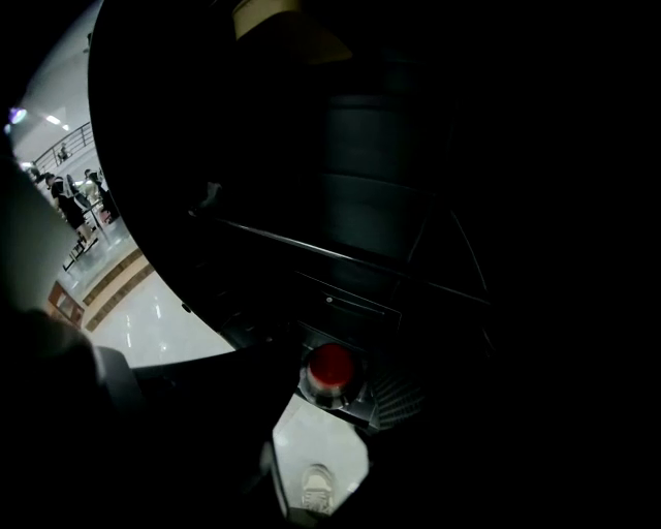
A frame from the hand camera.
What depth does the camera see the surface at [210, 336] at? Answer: 0.660 m
